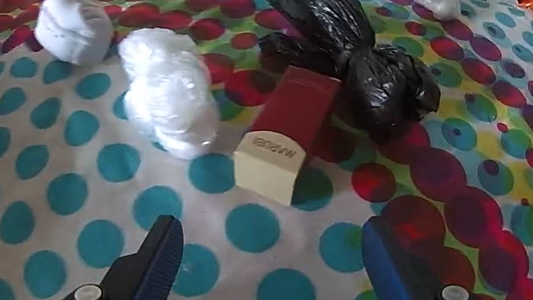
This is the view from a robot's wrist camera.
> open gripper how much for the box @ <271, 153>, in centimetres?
Close to 2.8 cm.
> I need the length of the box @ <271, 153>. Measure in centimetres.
It's about 6.5 cm long.
